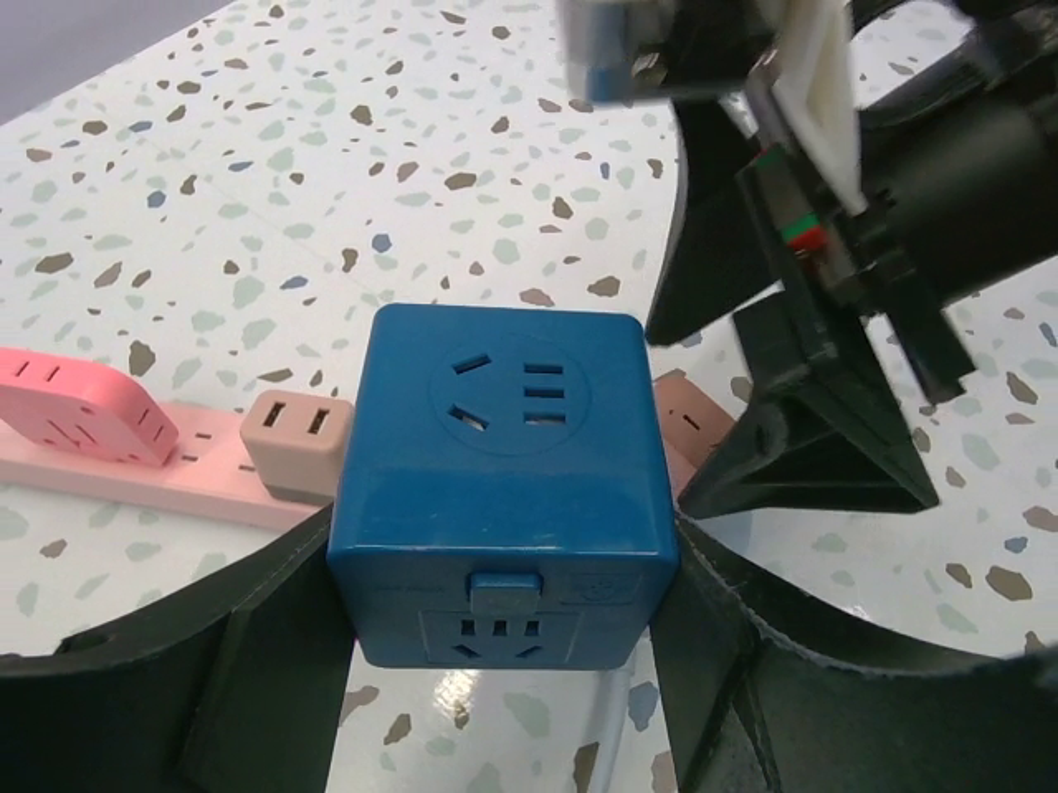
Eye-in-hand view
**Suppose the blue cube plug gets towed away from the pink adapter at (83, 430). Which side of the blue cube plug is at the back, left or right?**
left

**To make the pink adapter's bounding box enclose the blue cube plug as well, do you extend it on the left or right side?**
right

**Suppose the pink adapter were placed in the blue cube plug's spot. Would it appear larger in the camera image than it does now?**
yes

